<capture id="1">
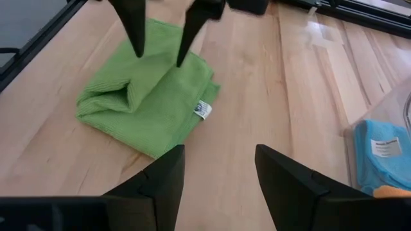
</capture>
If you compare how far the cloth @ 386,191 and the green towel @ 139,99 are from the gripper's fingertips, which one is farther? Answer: cloth
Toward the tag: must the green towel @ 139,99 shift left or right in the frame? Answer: right
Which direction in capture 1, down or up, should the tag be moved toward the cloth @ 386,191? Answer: down
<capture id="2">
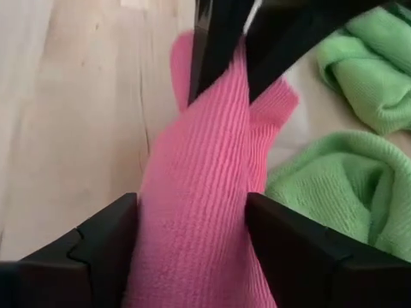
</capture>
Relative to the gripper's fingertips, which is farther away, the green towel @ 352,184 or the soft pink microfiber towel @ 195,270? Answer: green towel
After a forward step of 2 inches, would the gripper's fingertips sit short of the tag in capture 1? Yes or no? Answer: yes
